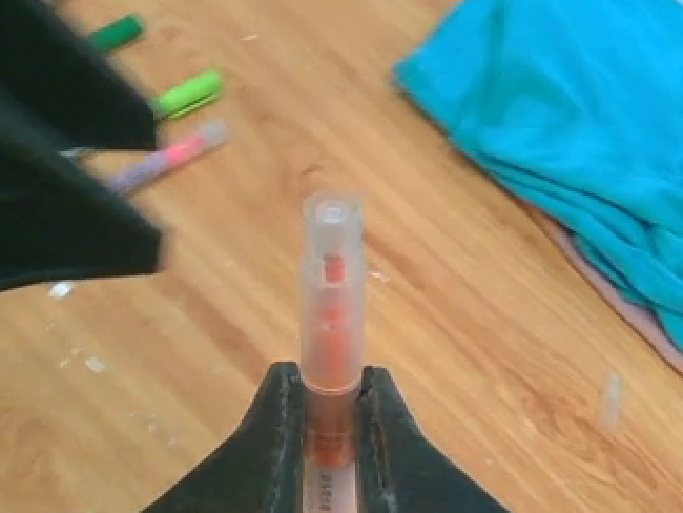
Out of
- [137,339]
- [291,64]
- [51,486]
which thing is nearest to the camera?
[51,486]

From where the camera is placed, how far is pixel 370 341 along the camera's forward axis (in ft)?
1.352

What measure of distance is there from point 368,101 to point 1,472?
284 mm

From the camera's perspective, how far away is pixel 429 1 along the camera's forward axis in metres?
0.544

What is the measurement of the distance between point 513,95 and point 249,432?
1.312ft

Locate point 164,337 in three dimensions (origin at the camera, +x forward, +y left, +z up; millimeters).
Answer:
(381, 82, -38)

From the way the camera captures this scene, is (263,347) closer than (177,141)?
Yes

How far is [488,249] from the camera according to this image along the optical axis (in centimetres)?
46.2

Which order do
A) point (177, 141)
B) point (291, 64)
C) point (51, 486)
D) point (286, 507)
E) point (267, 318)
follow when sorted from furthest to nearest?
point (291, 64) → point (177, 141) → point (267, 318) → point (51, 486) → point (286, 507)

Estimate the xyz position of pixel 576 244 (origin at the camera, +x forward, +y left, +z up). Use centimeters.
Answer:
(46.6, -13.4, 0.6)

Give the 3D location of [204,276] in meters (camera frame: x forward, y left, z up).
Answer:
(0.402, 0.067, -0.010)

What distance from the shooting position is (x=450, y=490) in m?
0.088

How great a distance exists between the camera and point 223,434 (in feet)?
1.206

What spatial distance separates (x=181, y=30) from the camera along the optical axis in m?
0.469

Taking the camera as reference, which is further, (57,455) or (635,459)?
(635,459)

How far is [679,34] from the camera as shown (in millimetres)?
558

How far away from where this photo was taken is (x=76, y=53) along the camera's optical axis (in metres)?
0.191

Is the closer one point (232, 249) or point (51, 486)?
point (51, 486)

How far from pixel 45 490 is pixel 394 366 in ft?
0.563

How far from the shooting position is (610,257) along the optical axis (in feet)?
1.491

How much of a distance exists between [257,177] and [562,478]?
0.221 m

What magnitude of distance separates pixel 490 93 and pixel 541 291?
0.116 meters

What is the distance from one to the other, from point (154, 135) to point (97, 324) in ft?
0.608
